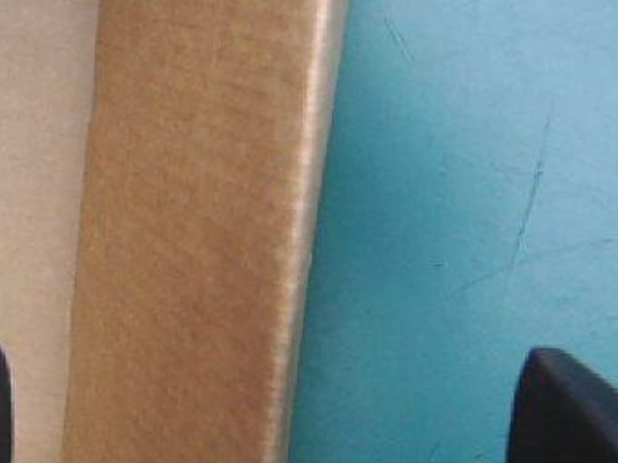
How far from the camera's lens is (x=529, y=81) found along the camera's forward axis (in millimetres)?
245

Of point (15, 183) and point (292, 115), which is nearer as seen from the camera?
point (292, 115)

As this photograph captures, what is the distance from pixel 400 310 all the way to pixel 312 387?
0.034 meters

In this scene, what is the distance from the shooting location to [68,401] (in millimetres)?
261

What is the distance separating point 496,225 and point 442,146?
1.03 inches

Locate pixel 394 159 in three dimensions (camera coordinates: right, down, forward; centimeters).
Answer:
(2.4, -2.0, 25.0)

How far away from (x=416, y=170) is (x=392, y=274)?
0.030 metres

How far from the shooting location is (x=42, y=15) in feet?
0.811

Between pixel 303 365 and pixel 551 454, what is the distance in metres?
0.154

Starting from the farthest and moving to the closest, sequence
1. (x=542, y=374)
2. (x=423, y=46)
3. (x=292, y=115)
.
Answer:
(x=423, y=46), (x=292, y=115), (x=542, y=374)

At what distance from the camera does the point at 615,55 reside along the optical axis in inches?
9.54

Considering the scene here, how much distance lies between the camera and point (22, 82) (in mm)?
251

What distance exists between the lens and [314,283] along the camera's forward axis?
0.844 feet

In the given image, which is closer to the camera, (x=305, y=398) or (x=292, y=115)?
(x=292, y=115)

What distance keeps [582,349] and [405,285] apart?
0.166 feet

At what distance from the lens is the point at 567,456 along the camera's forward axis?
0.106 m

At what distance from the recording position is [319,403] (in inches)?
10.37

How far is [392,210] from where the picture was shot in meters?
0.253

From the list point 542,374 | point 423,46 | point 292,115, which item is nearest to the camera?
point 542,374

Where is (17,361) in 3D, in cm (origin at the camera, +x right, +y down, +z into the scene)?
(-8.6, 3.9, 26.5)

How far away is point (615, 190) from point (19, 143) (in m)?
0.166

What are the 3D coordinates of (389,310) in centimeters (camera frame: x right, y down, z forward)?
(2.2, 2.2, 25.8)

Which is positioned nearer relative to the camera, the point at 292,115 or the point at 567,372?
the point at 567,372
